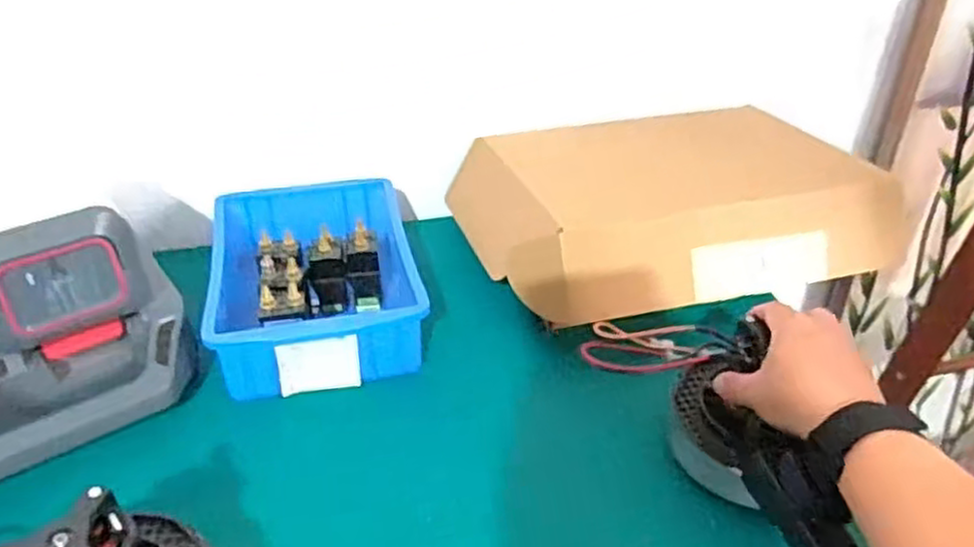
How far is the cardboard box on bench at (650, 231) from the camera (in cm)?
74.3
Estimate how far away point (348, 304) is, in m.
0.64
